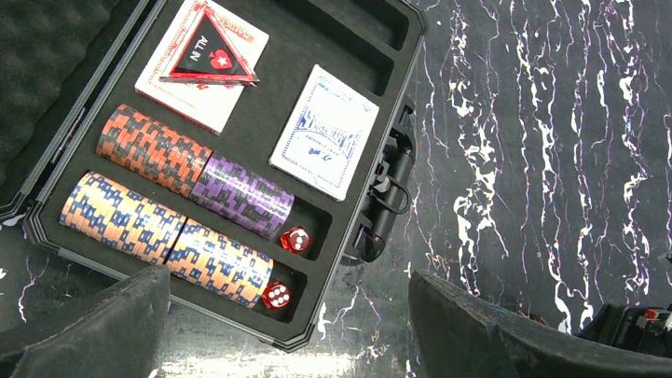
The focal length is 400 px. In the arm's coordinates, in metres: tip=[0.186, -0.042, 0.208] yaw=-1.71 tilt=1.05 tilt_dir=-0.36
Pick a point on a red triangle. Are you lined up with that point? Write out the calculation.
Red triangle: pixel (209, 61)
Where the gripper would land if lowered vertically: (219, 278)
Error right in the image ≈ -0.012 m
Error up in the image ≈ 0.154 m
Image right, in the arm's axes = (cos(yaw), sin(yaw)) = (cos(-1.71), sin(-1.71)) = (-0.139, -0.990)
Image up, in the arm's axes = (-sin(yaw), cos(yaw)) = (0.990, -0.139)
Move = error right × image right + error up × image up = -0.012 × (-0.139, -0.990) + 0.154 × (0.990, -0.139) = (0.154, -0.010) m
Goal = tip + move = (0.186, -0.042) + (0.154, -0.010) = (0.340, -0.052) m
Distance to move = √(0.154² + (-0.010)²) = 0.154 m
Lined up (within 0.02 m)? 0.154 ≥ 0.02, so no
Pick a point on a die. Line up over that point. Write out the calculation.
Die: pixel (275, 294)
Where the gripper would land if lowered vertically: (219, 278)
Error right in the image ≈ 0.046 m
Error up in the image ≈ -0.011 m
Image right, in the arm's axes = (cos(yaw), sin(yaw)) = (cos(-1.71), sin(-1.71)) = (-0.139, -0.990)
Image up, in the arm's axes = (-sin(yaw), cos(yaw)) = (0.990, -0.139)
Move = error right × image right + error up × image up = 0.046 × (-0.139, -0.990) + (-0.011) × (0.990, -0.139) = (-0.017, -0.044) m
Goal = tip + move = (0.186, -0.042) + (-0.017, -0.044) = (0.169, -0.086) m
Distance to move = √((-0.017)² + (-0.044)²) = 0.047 m
Lined up to begin with (within 0.02 m)? 0.047 ≥ 0.02, so no
